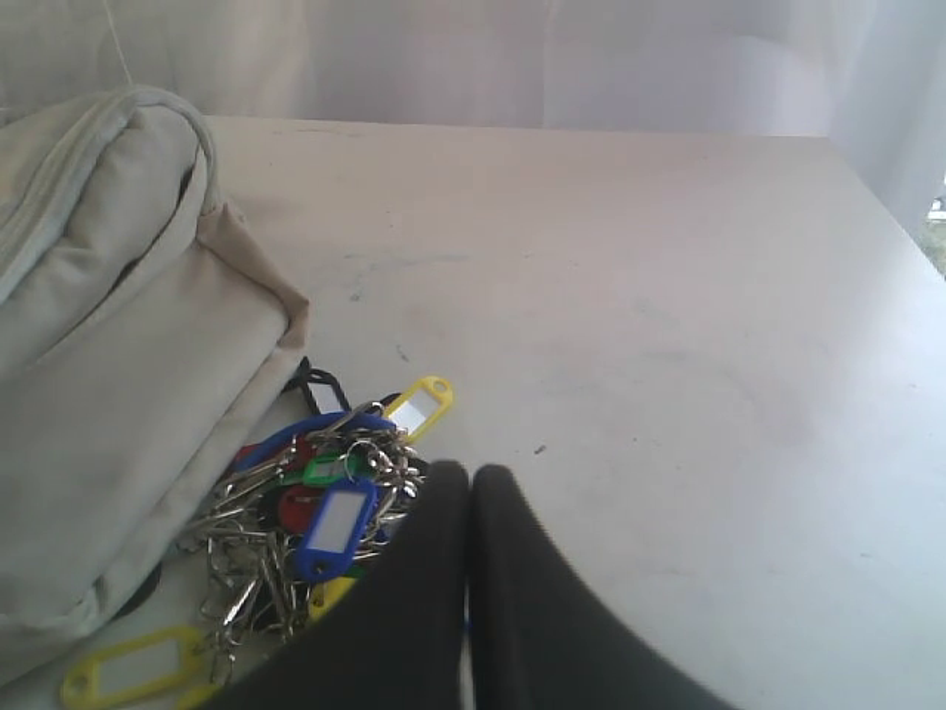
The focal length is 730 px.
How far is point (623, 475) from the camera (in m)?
0.339
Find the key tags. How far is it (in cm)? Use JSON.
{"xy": [324, 511], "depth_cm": 28.9}
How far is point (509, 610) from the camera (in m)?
0.076
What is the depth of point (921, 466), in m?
0.343
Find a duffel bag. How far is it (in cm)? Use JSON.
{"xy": [104, 372], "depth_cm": 32.5}
